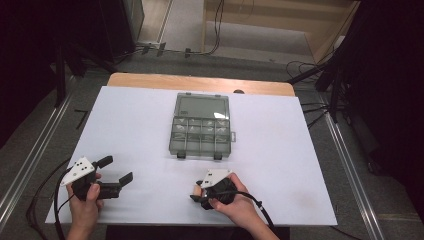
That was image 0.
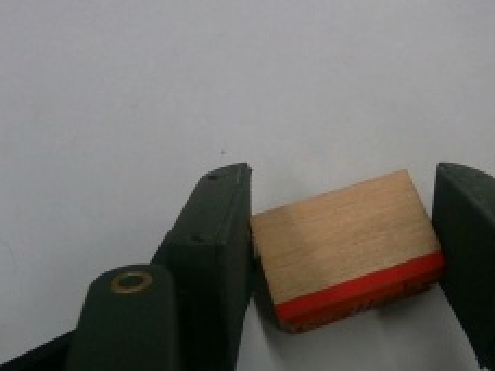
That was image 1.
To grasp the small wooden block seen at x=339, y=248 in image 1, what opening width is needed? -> 3.5 cm.
